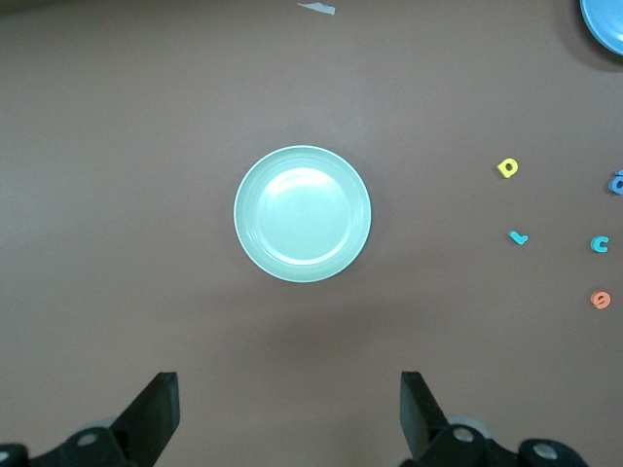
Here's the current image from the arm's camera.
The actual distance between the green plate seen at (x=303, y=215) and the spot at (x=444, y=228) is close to 21.4 cm.
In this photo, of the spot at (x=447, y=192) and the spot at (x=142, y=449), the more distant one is the spot at (x=447, y=192).
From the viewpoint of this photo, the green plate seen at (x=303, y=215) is 55.8 cm away.
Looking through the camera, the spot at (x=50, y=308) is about 58.7 cm away.
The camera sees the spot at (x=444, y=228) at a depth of 57.0 cm.
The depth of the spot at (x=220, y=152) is 56.0 cm.
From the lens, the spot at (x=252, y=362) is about 59.3 cm away.
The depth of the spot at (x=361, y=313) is 58.4 cm.
